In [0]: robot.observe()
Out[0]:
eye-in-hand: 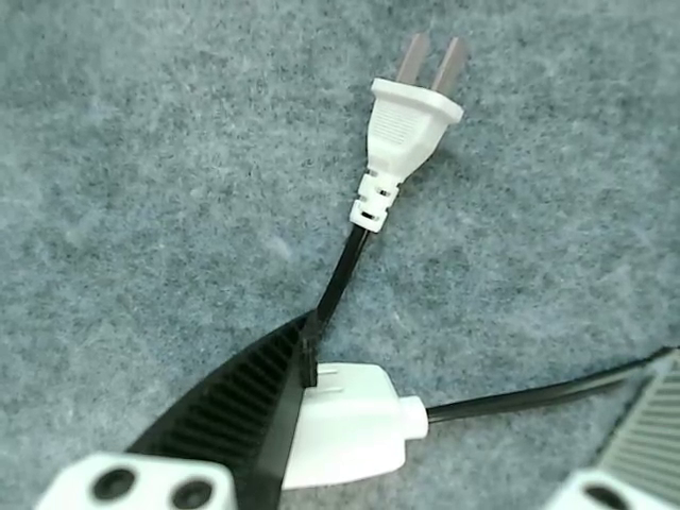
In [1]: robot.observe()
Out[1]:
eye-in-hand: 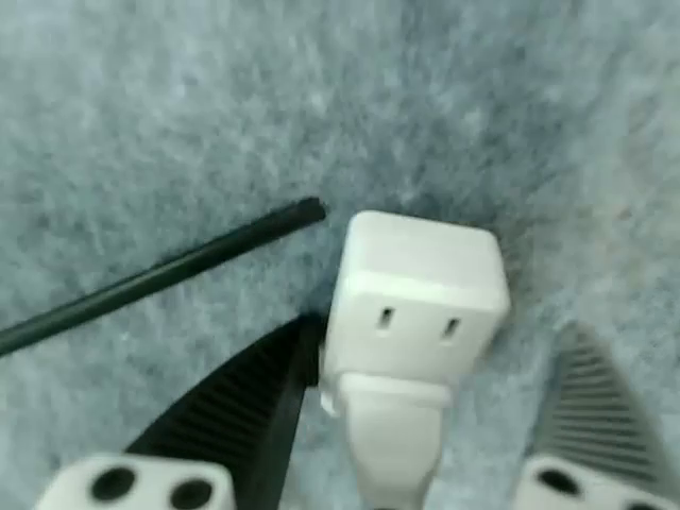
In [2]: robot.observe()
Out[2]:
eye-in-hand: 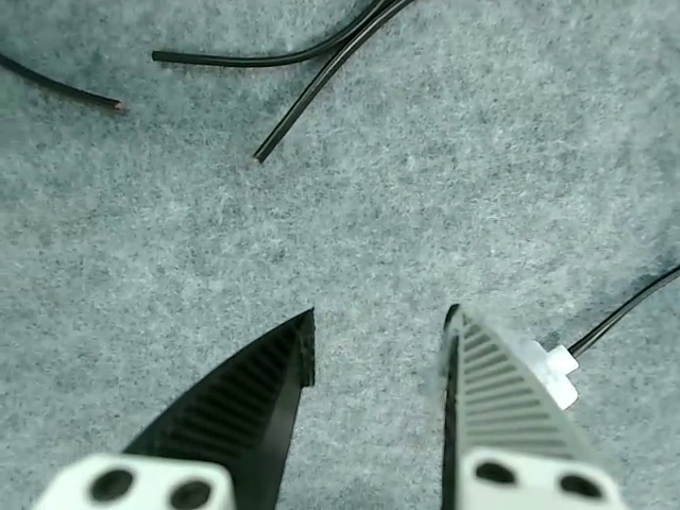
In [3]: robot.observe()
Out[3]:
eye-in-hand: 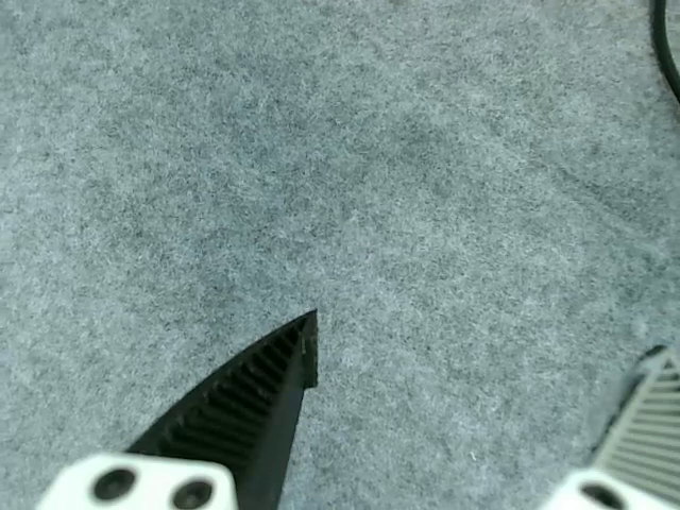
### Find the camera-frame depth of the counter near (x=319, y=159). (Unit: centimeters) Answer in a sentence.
The depth is 21.0 cm.

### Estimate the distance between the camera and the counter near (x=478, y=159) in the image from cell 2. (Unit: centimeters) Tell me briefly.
Close to 17.9 cm.

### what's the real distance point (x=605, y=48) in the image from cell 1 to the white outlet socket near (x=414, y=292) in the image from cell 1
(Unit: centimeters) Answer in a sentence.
It's about 5.6 cm.

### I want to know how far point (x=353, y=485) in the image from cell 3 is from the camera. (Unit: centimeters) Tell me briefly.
About 19.2 cm from the camera.

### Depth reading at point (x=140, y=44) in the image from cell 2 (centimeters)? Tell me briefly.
Roughly 16.8 cm from the viewpoint.

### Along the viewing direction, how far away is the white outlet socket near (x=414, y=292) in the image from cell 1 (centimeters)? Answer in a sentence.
It's roughly 8.0 cm from the lens.

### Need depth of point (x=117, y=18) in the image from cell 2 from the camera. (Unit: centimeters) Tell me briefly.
16.5 cm or so.

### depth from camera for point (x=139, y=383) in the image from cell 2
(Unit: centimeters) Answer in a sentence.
I'd say 22.5 cm.

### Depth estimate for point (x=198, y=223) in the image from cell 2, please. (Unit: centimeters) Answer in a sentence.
It's roughly 19.3 cm from the lens.

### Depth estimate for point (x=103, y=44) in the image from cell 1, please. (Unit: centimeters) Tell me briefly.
7.7 cm.

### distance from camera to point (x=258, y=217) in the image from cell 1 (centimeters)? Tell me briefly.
9.7 cm from the camera.

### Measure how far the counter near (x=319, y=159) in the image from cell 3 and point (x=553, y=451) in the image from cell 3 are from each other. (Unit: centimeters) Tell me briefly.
Roughly 14.9 cm.

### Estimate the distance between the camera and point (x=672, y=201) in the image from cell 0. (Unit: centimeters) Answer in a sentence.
Point (x=672, y=201) in the image from cell 0 sits about 13.1 cm away.

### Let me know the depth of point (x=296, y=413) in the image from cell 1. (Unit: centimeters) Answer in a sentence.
Its depth is about 11.2 cm.

